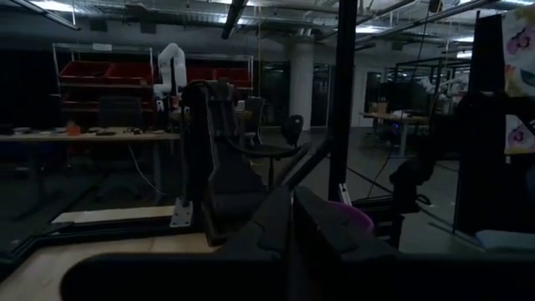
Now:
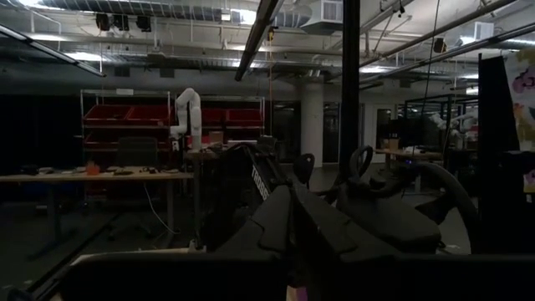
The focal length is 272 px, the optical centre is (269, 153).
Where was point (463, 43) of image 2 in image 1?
[460, 1]
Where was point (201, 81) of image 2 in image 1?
[185, 38]
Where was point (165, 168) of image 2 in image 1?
[151, 129]
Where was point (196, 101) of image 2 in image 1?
[180, 58]
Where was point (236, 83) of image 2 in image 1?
[222, 41]
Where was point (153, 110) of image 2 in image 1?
[135, 68]
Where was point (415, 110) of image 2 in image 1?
[404, 75]
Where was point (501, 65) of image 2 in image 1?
[498, 24]
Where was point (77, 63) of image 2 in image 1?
[46, 13]
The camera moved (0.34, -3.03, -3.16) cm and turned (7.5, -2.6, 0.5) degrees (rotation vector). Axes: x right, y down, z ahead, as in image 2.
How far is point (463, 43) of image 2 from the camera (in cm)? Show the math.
Match in image 1: (460, 1)
Lens distortion: small
With the camera's turn undone = (460, 1) rotated by (-7.5, 2.6, -0.5) degrees = (465, 39)
Disparity in y = 39 − 43 = -4 px, too small to triangulate
Depth ≈ 416.9 cm
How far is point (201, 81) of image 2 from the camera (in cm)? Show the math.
Match in image 1: (185, 38)
Lens distortion: small
With the camera's turn undone = (185, 38) rotated by (-7.5, 2.6, -0.5) degrees = (201, 80)
Disparity in y = 80 − 81 = -1 px, too small to triangulate
Depth ≈ 527.0 cm
